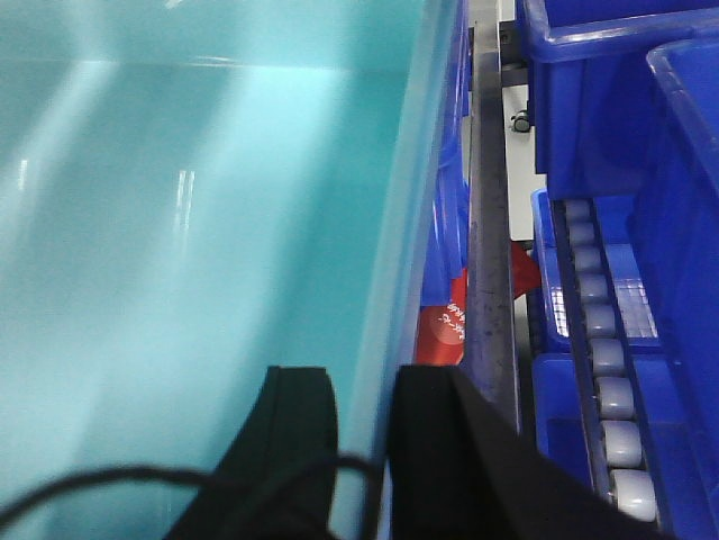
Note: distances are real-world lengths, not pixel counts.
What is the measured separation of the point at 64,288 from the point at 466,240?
35.9 cm

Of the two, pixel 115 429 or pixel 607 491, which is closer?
pixel 115 429

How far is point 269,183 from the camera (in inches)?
8.91

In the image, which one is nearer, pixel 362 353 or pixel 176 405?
pixel 362 353

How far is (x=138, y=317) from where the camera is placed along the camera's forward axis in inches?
9.05

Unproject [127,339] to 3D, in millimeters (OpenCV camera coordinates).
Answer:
(-96, 37, 234)

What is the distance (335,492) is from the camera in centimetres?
8.6

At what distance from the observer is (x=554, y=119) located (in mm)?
513

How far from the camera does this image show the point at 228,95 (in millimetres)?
242

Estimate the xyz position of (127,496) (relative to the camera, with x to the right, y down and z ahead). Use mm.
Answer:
(-102, 110, 249)

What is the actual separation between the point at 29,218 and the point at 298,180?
112 millimetres

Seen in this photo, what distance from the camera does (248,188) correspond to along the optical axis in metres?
0.226

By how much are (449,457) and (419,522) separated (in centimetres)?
1.8

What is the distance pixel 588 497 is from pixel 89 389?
22.7cm

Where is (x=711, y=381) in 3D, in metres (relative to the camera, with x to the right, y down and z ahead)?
(0.221, 0.082, 0.349)

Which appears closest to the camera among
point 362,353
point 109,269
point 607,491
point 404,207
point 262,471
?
point 262,471

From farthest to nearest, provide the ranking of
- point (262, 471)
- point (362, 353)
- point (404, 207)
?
point (404, 207), point (362, 353), point (262, 471)

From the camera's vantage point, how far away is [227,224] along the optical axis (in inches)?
8.83

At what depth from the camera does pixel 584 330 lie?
48.1cm

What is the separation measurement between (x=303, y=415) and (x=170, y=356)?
161mm

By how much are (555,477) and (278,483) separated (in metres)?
0.038

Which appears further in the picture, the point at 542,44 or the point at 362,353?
the point at 542,44

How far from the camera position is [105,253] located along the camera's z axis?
225 millimetres
